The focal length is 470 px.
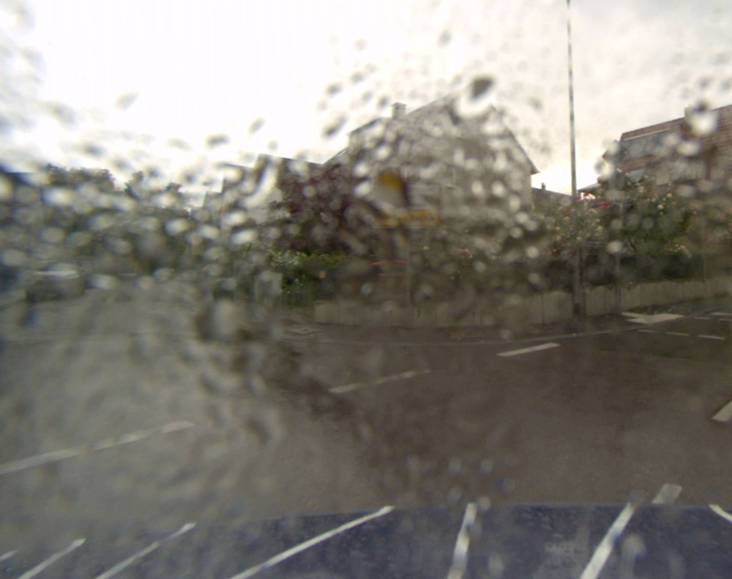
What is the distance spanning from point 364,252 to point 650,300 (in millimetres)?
11793

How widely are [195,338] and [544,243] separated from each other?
8428mm

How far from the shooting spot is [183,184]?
64.6 m

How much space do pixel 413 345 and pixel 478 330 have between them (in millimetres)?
1505

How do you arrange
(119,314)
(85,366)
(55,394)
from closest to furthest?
1. (55,394)
2. (85,366)
3. (119,314)

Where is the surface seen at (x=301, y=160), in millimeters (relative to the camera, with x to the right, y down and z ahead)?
(-4766, -10939, 41742)

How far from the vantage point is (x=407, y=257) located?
1908 centimetres

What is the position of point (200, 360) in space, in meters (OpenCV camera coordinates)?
(-2.74, 1.23, 9.37)

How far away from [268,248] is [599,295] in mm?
12310

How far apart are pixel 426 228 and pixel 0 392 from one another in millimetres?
7061

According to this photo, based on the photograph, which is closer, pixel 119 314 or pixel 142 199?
pixel 119 314

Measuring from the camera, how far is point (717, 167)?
20971mm

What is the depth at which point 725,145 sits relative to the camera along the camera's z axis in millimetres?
21404

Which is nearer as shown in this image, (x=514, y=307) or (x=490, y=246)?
(x=514, y=307)

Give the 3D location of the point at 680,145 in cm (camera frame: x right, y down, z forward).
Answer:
(1850, -844, 2394)

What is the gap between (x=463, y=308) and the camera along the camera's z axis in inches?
399

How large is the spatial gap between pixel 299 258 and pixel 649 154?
22.3 m

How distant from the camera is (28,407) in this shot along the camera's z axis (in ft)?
22.2

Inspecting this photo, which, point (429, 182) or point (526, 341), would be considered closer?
point (526, 341)

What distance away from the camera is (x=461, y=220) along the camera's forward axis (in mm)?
20309

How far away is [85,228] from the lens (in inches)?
2612

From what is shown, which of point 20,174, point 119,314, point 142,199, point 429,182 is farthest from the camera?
point 142,199

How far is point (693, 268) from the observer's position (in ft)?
47.5
